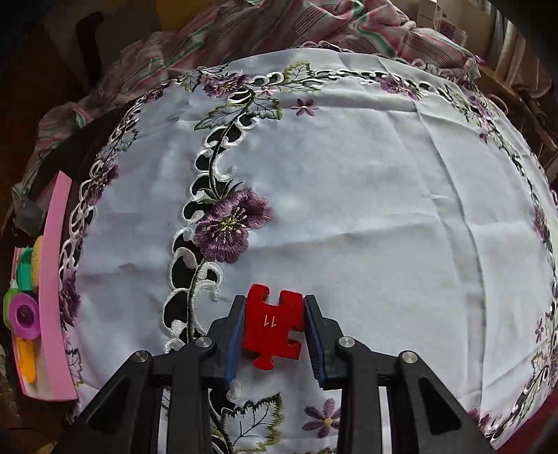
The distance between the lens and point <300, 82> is 20.8 cm.
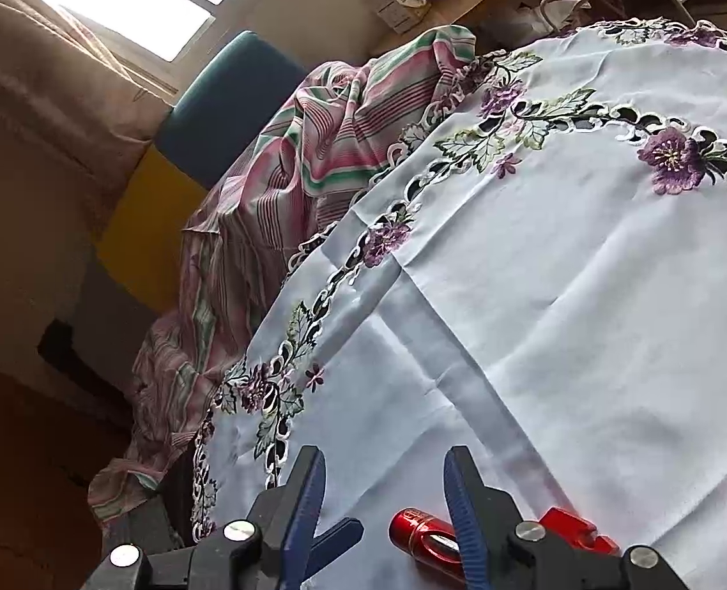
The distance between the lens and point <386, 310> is 34.2 cm.
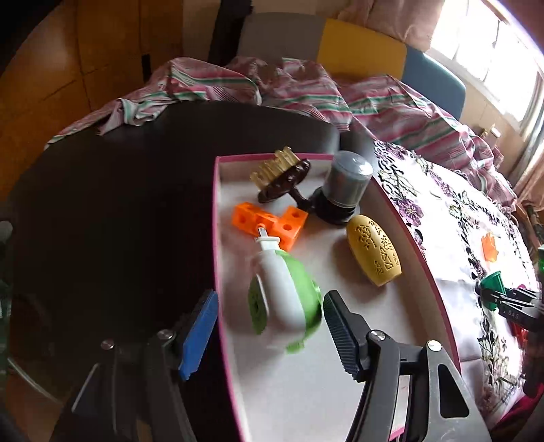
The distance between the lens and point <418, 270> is 17.0 cm.
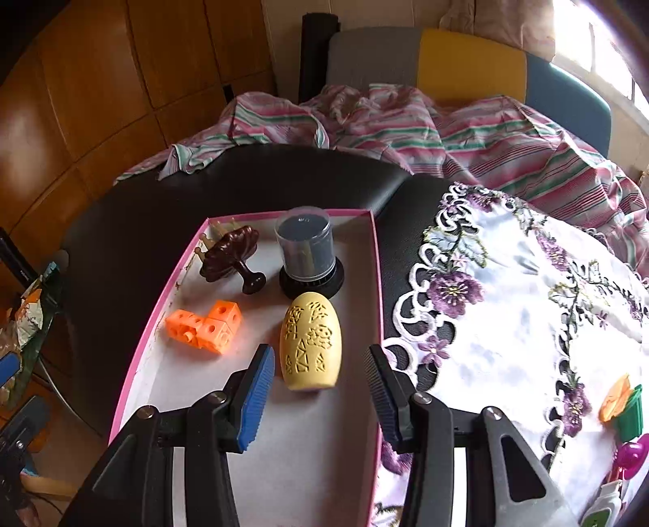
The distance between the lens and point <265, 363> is 10.2 cm.
